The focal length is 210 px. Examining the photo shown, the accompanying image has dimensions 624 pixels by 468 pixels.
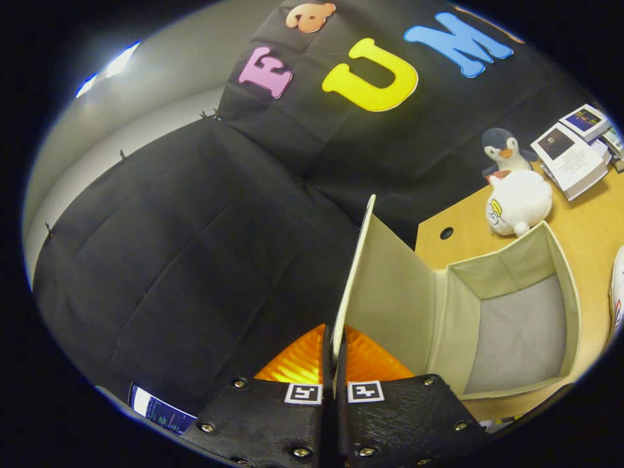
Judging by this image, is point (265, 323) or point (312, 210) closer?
point (265, 323)

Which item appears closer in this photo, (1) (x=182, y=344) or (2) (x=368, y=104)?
(1) (x=182, y=344)

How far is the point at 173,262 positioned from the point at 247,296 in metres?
0.309

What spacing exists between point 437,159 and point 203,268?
984 millimetres

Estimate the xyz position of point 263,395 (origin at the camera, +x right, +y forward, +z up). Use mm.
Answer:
(-21, 58, -70)

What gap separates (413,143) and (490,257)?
2.066 ft

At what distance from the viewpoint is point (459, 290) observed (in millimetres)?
278

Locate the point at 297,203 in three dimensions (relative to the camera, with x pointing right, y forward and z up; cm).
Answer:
(-7.0, 99.6, 16.3)

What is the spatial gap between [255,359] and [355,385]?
73.3 centimetres

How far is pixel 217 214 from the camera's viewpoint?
808mm

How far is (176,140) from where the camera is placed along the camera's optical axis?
85.6 cm

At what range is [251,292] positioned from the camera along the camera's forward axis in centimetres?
73.2

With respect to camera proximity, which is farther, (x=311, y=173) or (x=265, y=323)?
(x=311, y=173)

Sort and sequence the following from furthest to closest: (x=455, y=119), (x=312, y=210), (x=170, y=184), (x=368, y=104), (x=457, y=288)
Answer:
1. (x=312, y=210)
2. (x=170, y=184)
3. (x=368, y=104)
4. (x=455, y=119)
5. (x=457, y=288)

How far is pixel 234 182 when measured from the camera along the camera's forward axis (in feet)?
2.972

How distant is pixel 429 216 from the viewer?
857mm

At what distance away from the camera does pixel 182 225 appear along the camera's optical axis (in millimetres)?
721

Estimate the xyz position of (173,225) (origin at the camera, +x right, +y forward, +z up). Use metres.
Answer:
(-0.539, 0.705, 0.042)

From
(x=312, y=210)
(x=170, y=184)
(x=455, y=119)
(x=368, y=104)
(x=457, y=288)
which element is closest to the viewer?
(x=457, y=288)

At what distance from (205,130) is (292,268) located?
0.988 m

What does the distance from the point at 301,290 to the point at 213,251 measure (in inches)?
15.17

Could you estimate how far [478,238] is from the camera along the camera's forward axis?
47.6 centimetres

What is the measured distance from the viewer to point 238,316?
26.41 inches
